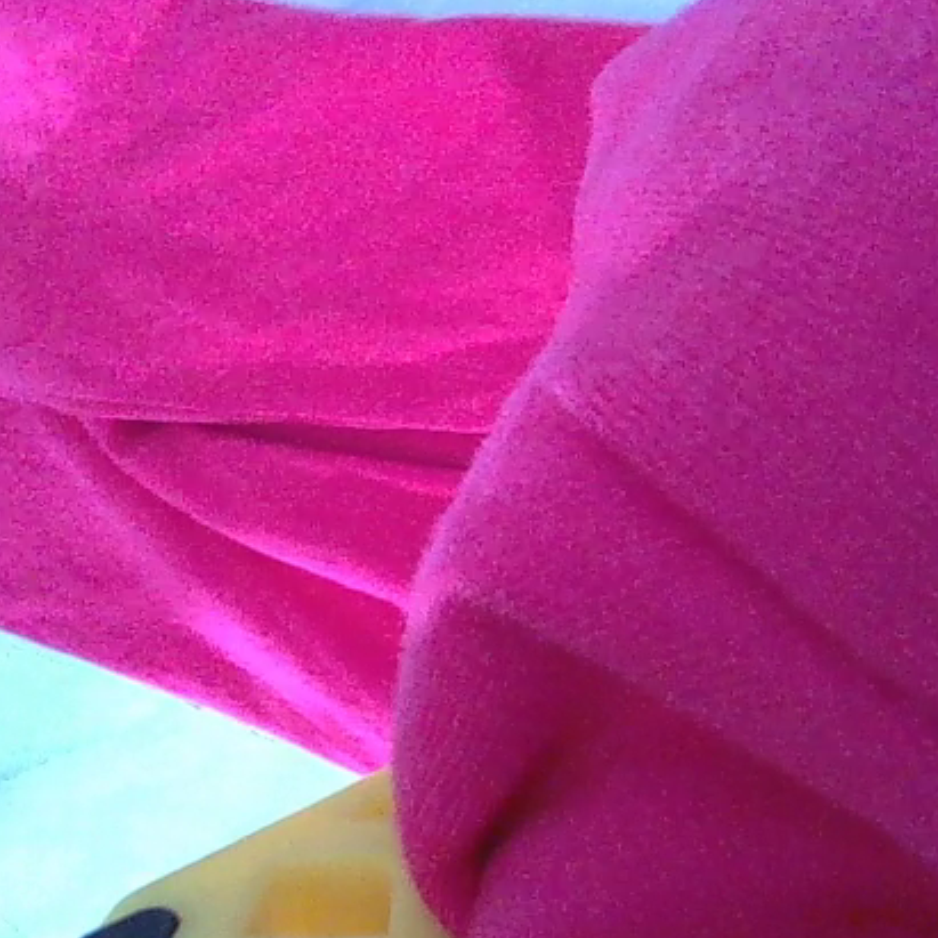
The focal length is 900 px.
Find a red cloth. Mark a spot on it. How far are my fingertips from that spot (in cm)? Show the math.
Where the fingertips would meet: at (496, 811), depth ≈ 9.3 cm
Red cloth: at (252, 277), depth ≈ 26.9 cm
Forward = object depth − fingertip depth = 26.9 − 9.3 = 17.6 cm
Right of the fingertips ≈ -7.1 cm
Down from the fingertips ≈ -9.4 cm
Straight-line distance = √(forward² + right² + down²) = √(17.6² + (-7.1)² + (-9.4)²) = 21.2 cm
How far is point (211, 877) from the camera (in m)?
0.07
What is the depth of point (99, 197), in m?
0.28
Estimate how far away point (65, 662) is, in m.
0.32
